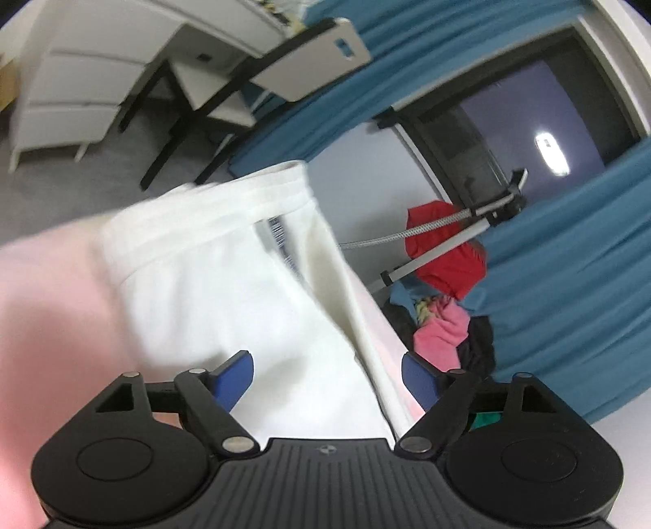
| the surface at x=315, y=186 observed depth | 1.70 m |
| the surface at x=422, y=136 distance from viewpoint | 1.48 m |
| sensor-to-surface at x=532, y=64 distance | 1.12 m |
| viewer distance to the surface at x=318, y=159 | 1.65 m |
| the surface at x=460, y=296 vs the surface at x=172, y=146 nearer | the surface at x=172, y=146 |
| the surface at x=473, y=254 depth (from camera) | 1.15 m |
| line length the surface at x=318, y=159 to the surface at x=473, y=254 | 1.00 m |
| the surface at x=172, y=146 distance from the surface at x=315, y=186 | 0.89 m |
